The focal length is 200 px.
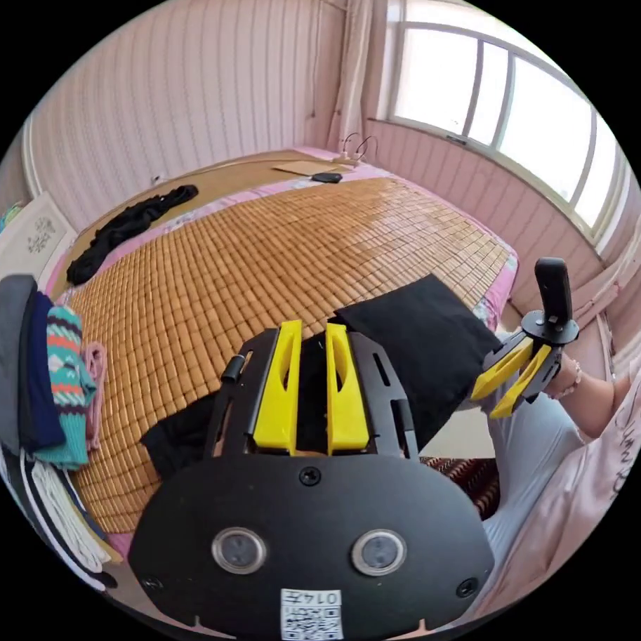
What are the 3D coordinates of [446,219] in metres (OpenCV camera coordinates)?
(0.666, -0.530, 0.836)

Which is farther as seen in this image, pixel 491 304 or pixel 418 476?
pixel 491 304

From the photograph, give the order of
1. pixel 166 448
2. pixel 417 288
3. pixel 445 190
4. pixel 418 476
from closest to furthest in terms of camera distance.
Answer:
pixel 418 476 < pixel 166 448 < pixel 417 288 < pixel 445 190

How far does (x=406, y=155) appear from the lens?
144.3 cm

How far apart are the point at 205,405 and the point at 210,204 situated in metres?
0.937

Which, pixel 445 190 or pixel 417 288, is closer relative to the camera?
pixel 417 288

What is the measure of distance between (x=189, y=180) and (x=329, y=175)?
108.8 centimetres

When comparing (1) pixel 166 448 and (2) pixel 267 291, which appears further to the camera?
(2) pixel 267 291

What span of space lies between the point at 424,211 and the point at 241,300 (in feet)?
3.193

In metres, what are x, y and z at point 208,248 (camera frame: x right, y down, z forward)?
(-0.372, -0.240, 0.573)

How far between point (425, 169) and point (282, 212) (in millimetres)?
1666

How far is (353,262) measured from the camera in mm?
562

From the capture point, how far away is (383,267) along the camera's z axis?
1.830 ft

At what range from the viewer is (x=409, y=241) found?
0.658m

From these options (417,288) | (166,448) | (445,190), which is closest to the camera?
(166,448)

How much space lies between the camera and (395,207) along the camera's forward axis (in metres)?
0.829

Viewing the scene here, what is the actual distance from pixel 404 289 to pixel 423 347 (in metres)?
0.177

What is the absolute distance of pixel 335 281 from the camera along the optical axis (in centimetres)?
51.4

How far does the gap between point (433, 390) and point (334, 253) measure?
18.04 inches

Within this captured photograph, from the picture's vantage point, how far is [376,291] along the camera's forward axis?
19.70 inches

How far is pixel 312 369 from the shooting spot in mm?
341

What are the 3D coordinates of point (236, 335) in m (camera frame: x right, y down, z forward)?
(-0.180, 0.033, 0.403)

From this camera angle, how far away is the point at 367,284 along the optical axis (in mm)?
512
